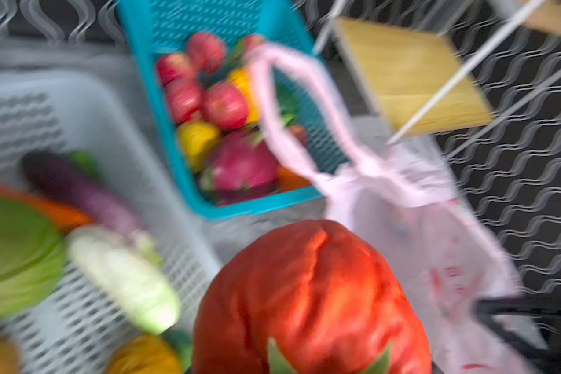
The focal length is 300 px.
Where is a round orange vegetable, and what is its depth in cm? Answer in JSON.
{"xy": [313, 361], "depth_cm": 6.7}
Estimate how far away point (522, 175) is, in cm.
63.9
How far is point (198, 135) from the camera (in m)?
0.38
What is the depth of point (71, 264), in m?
0.32
